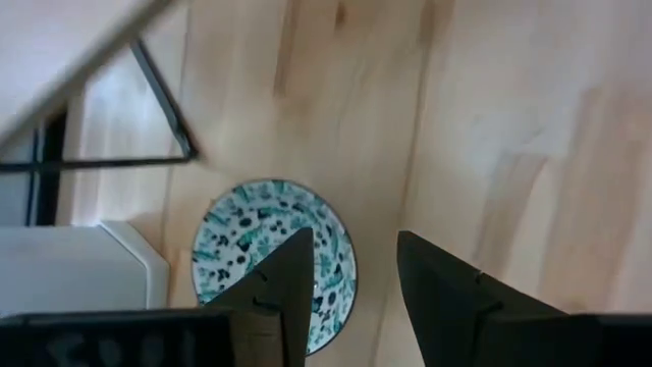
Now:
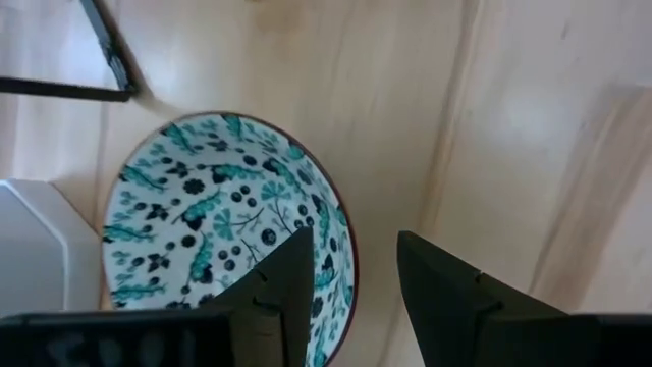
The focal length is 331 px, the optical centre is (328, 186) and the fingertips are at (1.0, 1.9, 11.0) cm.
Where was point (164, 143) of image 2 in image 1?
[233, 197]
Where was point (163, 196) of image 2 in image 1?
[227, 230]
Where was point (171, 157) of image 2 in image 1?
[235, 205]
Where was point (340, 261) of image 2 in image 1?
[346, 266]
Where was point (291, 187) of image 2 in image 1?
[311, 220]
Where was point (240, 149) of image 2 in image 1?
[279, 198]
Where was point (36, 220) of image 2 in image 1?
[123, 248]
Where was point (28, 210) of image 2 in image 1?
[117, 241]
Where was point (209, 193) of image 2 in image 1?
[254, 226]
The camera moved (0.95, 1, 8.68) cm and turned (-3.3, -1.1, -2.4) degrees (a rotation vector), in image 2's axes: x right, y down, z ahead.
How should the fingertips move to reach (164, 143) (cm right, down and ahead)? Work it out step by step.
Match in image 1: (233, 197)
Lens distortion: small
Without the rotation = (233, 197) rotated by (3.3, 1.1, 2.4) degrees = (240, 174)
Disparity in x = 240 - 164 = 76 px
Pixels from centre = 240 - 328 = -88 px
Depth = (focal length · move right - pixels from centre · move ahead) / disparity = (331 · 0.95 - (-88) · 8.68) / 76 = (314.45 - (-763.84)) / 76 = 1078.29 / 76 = 14.2 cm
Right of the camera = (x - centre x) · depth / focal length = (164 - 328) · 14.2 / 331 = -7.0 cm
Down from the camera = (y - centre y) · depth / focal length = (143 - 186) · 14.2 / 331 = -1.8 cm
From the fingertips = (right, down, depth) - fingertips = (-7.0, -1.8, 14.2) - (1.0, 1.9, 11.0) = (-8.0, -3.7, 3.2) cm
Between the fingers? no
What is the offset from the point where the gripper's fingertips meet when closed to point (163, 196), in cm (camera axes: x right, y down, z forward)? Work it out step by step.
Match in image 1: (227, 230)
Lens distortion: small
Without the rotation = (227, 230) rotated by (3.3, 1.1, 2.4) degrees = (233, 206)
Disparity in x = 233 - 163 = 70 px
Pixels from centre = 233 - 328 = -95 px
Depth = (focal length · move right - pixels from centre · move ahead) / disparity = (331 · 0.95 - (-95) · 8.68) / 70 = (314.45 - (-824.6)) / 70 = 1139.05 / 70 = 16.3 cm
Right of the camera = (x - centre x) · depth / focal length = (163 - 328) · 16.3 / 331 = -8.1 cm
Down from the camera = (y - centre y) · depth / focal length = (196 - 186) · 16.3 / 331 = 0.5 cm
From the fingertips = (right, down, depth) - fingertips = (-8.1, 0.5, 16.3) - (1.0, 1.9, 11.0) = (-9.1, -1.4, 5.3) cm
Between the fingers? no
